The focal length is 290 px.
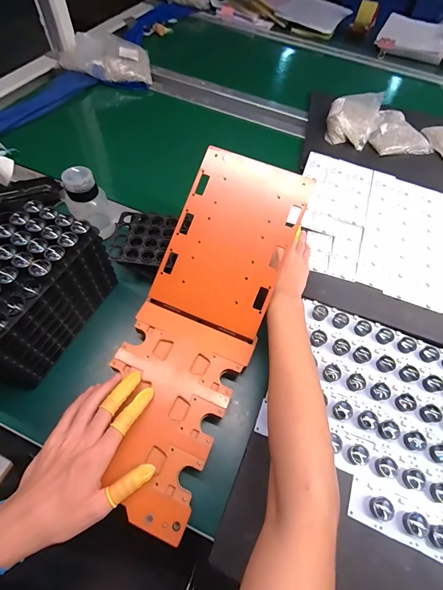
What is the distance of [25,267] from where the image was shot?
32.9 centimetres

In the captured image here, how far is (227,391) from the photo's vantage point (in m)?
0.375

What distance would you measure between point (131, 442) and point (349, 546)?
266mm

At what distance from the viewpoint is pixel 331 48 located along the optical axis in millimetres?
1033

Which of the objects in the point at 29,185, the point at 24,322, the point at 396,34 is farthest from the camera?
the point at 396,34

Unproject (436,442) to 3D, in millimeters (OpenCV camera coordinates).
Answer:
(279, 191, 382)

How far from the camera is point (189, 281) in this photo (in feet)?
1.351

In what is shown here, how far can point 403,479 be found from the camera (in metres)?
0.362

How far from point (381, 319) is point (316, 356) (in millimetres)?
128

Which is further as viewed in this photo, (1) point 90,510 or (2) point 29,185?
(2) point 29,185

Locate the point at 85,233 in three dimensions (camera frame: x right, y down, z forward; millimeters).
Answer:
(-167, -76, 361)

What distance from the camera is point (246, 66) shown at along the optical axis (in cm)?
112.9

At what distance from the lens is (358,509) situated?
1.128 ft

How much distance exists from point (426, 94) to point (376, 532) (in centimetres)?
128.3

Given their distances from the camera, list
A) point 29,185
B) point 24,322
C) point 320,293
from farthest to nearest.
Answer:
point 29,185 → point 320,293 → point 24,322

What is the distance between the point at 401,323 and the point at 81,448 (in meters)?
0.467

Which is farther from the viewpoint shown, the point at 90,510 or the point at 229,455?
the point at 229,455

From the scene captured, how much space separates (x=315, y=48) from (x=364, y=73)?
195 millimetres

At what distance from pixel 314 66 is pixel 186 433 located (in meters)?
1.302

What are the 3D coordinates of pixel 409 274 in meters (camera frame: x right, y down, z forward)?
(0.326, -0.036, 0.511)

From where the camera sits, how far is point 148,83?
0.782 m

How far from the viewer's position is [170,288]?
0.414 metres

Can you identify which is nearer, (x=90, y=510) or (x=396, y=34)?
(x=90, y=510)
